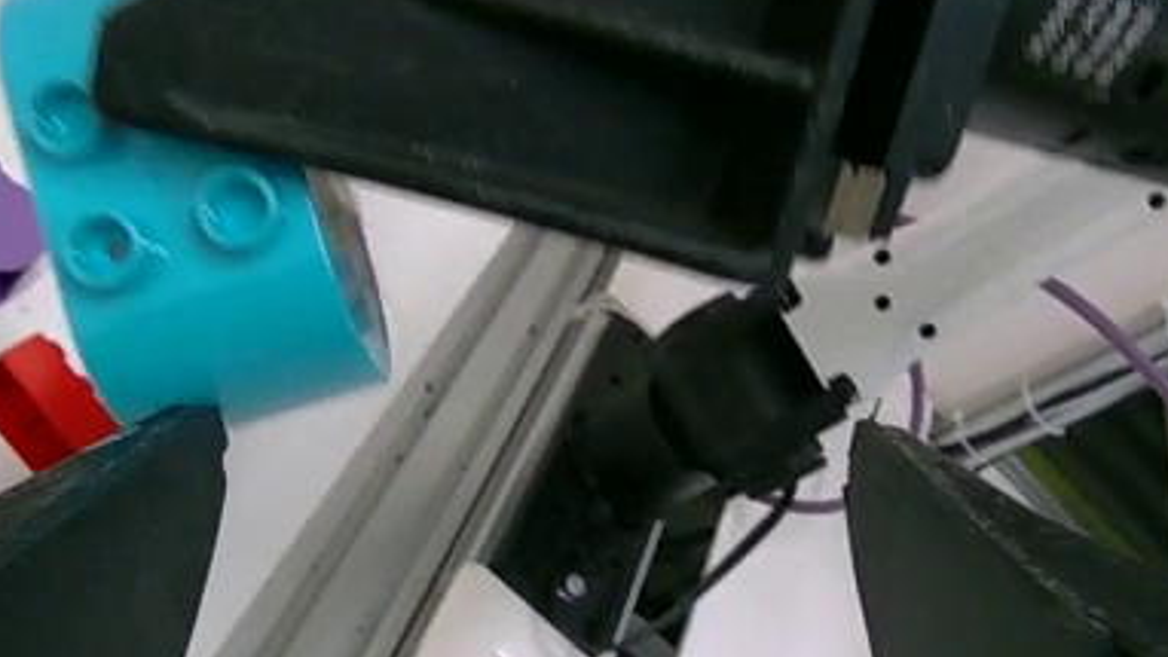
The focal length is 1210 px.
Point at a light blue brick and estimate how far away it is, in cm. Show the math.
Pixel: (212, 291)
Edge pixels: (48, 228), (283, 159)
Size in pixels = √((283 − 48)² + (228 − 159)²) = 245 px
Physical size ≈ 2.8 cm
Depth = focal length × physical size ÷ size in pixels = 1210 × 2.8 ÷ 245 = 13.8 cm
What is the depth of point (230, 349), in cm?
14.0
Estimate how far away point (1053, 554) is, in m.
0.098
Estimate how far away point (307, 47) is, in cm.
13.1
